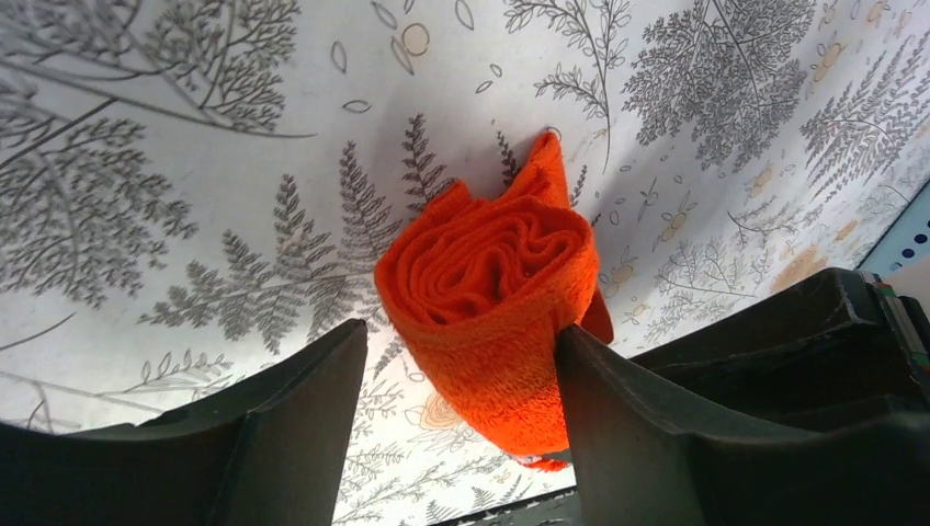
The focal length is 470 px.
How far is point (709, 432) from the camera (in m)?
0.064
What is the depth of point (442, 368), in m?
0.134
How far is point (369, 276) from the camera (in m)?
0.150
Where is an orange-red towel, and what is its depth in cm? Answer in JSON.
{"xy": [486, 273], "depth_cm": 13.5}
